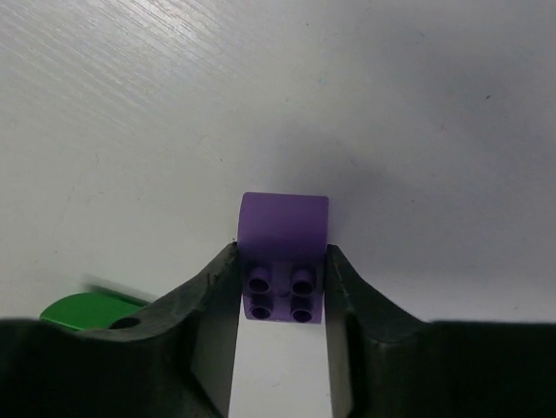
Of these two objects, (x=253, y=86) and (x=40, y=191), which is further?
(x=40, y=191)

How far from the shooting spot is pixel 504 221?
135mm

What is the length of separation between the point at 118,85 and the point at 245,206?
0.183ft

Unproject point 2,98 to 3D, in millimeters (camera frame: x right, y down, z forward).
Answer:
(-92, -37, 130)

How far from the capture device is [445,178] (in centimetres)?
12.7

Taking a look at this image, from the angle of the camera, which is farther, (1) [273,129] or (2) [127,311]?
(2) [127,311]

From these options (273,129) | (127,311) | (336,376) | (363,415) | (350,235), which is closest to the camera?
(363,415)

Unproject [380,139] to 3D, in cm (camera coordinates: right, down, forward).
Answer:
(3.4, -2.3, 12.2)

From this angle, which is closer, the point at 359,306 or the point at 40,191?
the point at 359,306

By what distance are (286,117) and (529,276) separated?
119 millimetres

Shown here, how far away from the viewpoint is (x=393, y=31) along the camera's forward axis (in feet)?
0.33

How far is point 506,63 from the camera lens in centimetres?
10.3

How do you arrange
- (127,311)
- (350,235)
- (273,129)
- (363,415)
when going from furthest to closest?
(127,311), (350,235), (273,129), (363,415)

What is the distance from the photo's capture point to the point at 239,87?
0.384 feet

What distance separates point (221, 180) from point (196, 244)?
36mm

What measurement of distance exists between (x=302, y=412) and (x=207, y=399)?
0.590 ft

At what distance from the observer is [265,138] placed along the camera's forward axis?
0.13 meters

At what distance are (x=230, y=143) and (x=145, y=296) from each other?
3.91 inches

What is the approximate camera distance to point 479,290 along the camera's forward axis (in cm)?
15.8

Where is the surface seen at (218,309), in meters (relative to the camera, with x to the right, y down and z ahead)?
(-0.016, 0.027, 0.101)

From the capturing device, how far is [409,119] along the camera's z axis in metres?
0.12

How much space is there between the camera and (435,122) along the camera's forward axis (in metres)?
0.12

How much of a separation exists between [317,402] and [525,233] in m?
0.16
